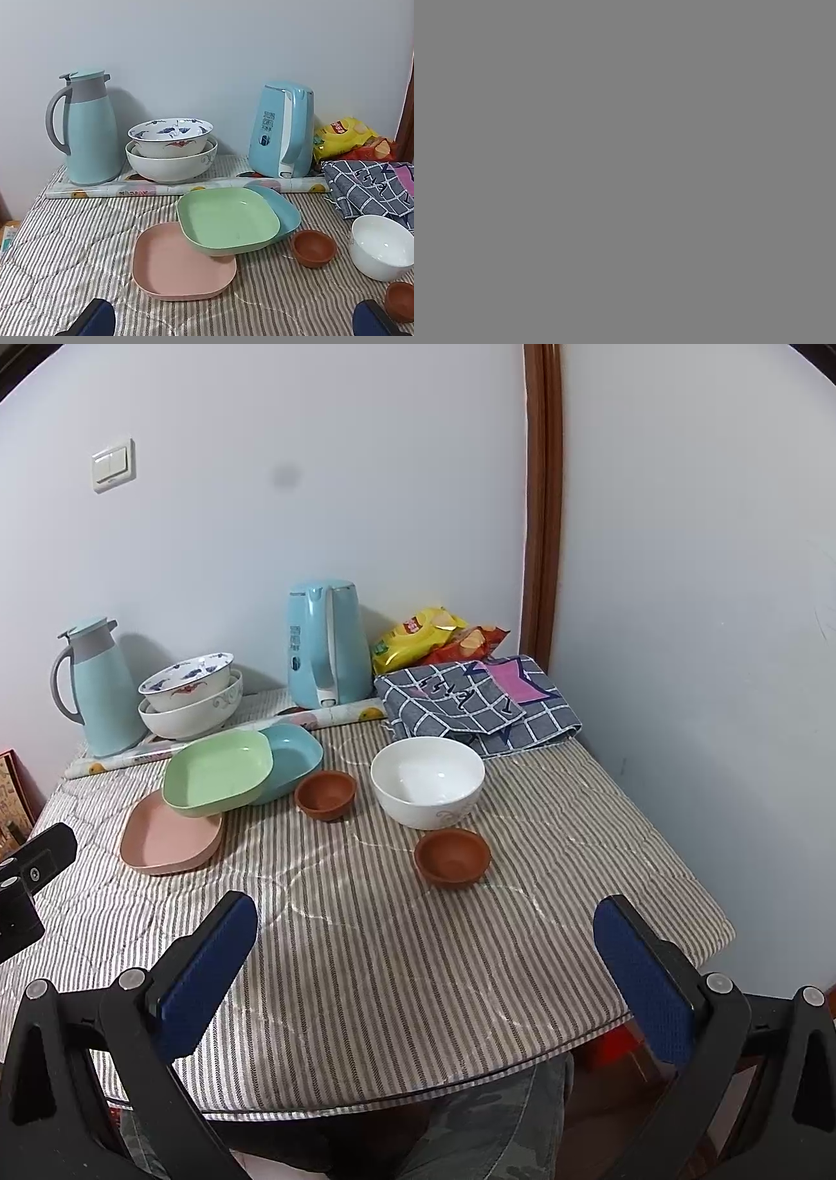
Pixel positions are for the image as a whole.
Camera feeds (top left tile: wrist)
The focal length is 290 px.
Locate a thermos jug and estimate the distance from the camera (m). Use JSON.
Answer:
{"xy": [87, 125], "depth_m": 0.547}

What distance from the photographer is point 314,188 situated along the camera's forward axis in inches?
22.39

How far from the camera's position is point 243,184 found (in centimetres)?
56.1

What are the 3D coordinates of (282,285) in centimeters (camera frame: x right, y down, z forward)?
(10.6, 16.3, 36.6)

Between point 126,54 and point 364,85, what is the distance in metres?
0.621

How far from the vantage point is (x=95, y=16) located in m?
0.572

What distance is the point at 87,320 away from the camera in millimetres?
83

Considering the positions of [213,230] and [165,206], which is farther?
[165,206]

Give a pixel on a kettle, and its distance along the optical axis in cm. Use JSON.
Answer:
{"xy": [281, 130], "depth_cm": 57.1}

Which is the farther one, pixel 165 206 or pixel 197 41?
pixel 197 41

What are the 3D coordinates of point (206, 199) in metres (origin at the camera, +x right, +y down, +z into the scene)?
(0.000, 0.052, 0.468)

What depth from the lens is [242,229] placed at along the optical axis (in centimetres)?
42.5

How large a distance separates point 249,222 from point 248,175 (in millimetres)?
222

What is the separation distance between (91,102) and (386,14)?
30.41 inches

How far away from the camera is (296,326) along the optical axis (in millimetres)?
303

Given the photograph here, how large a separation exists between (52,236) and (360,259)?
20.27 inches

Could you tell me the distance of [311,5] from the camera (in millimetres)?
593

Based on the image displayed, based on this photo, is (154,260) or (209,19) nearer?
(154,260)

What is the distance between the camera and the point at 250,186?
0.541 meters
